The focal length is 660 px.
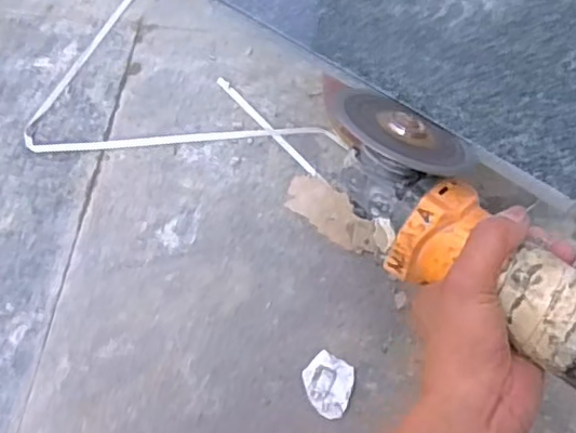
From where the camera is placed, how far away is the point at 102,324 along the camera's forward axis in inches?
29.71

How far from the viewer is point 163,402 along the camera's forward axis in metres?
0.717

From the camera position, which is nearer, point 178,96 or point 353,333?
point 353,333

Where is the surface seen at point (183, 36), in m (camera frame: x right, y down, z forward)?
(-0.154, -0.264, 0.957)

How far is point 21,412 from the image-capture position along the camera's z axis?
0.714 m

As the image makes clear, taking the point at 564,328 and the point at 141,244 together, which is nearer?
the point at 564,328

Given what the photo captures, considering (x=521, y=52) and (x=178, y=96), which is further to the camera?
(x=178, y=96)

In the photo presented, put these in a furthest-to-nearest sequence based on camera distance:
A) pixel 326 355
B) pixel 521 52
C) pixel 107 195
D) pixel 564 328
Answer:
pixel 107 195 > pixel 326 355 > pixel 521 52 > pixel 564 328

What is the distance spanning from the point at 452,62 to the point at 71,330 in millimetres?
513

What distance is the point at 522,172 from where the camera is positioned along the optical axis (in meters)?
0.443

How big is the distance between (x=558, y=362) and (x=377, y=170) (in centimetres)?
15.7

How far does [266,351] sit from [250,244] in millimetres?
131

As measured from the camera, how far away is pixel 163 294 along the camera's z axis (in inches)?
30.43

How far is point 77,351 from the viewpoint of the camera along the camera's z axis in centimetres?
74.4

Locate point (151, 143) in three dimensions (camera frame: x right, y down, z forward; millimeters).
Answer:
(-180, -97, 869)

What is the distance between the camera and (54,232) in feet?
2.648

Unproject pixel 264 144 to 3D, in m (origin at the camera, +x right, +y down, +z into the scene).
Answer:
(-0.031, -0.095, 0.866)

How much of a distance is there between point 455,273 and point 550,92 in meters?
0.171

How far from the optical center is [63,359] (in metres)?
0.740

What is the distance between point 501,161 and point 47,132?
634 mm

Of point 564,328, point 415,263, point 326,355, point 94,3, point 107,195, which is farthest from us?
point 94,3

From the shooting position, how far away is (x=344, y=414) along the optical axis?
2.335ft

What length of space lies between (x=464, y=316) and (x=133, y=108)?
2.079 feet
